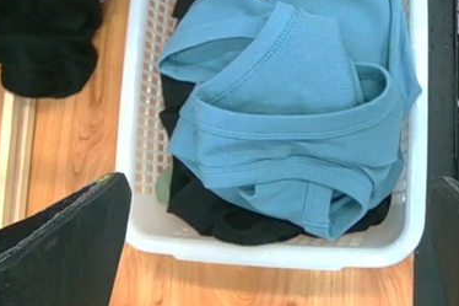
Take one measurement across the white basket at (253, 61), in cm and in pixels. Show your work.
Actual size ≈ 26.8 cm
Opposite edges: (125, 60), (427, 64)
Size in pixels = √((427 − 125)² + (64 − 60)²) = 302 px
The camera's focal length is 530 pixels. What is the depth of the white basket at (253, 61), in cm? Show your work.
Depth = focal length × actual size / size in pixels = 530 × 26.8 / 302 = 47.0 cm
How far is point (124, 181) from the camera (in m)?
0.145
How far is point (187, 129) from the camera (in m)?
0.403
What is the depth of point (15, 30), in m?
0.547
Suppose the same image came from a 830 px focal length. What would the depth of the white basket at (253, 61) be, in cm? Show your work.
Depth = focal length × actual size / size in pixels = 830 × 26.8 / 302 = 73.7 cm
